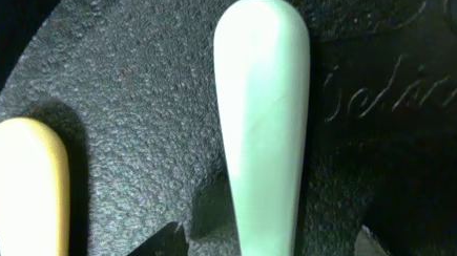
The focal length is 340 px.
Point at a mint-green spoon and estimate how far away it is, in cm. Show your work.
Position in the image: (262, 128)
Edges: (224, 150), (304, 150)
Span in pixels = 304 - 224 = 80 px
Physical span ≈ 2.1 cm
Distance from the camera = focal length * physical span / span in pixels = 340 * 2.1 / 80 = 8.9 cm
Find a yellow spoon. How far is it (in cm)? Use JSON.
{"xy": [27, 203], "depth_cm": 9.7}
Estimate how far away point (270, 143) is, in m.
0.09
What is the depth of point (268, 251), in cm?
9.7
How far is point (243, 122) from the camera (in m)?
0.09
